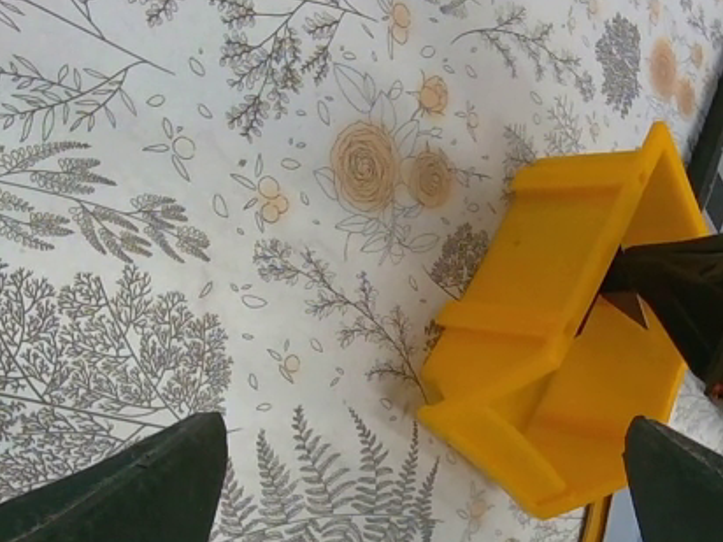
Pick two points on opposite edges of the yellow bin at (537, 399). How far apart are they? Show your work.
Actual size ≈ 18.7 cm
Edges: (491, 475), (674, 150)
Size in the image = sqrt((674 - 491)^2 + (475 - 150)^2) = 373 px
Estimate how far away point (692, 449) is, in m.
0.116
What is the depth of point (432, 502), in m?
0.361
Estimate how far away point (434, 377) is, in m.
0.336
